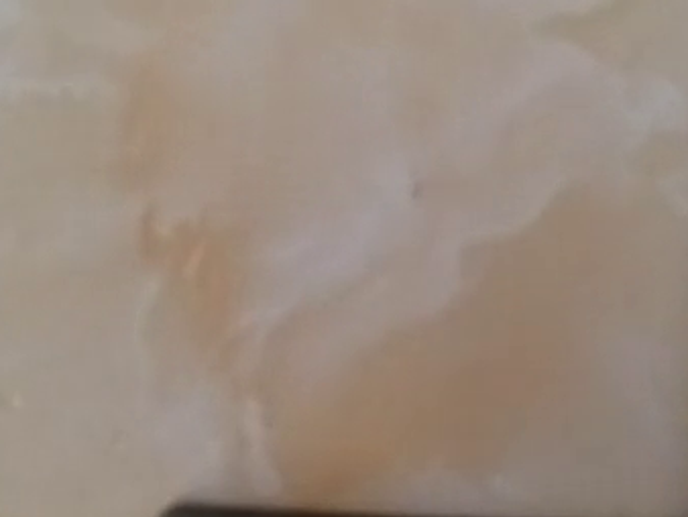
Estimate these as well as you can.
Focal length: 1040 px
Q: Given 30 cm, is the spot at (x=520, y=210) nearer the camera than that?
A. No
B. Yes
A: B. Yes
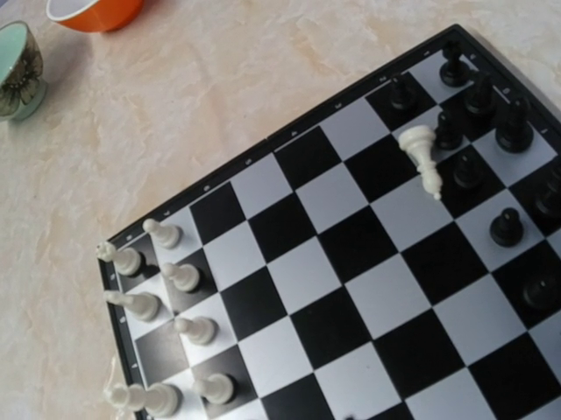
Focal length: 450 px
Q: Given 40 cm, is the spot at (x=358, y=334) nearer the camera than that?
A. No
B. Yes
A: B. Yes
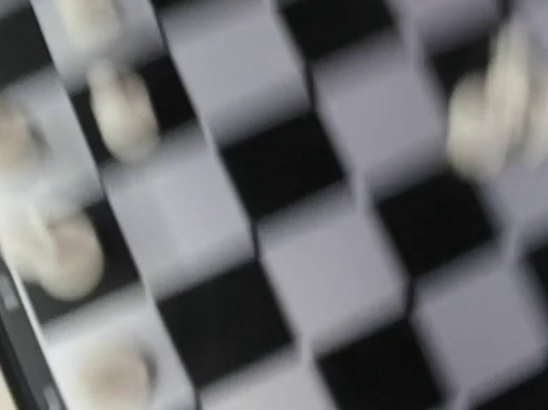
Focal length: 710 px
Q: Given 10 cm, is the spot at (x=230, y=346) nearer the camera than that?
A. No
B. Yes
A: A. No
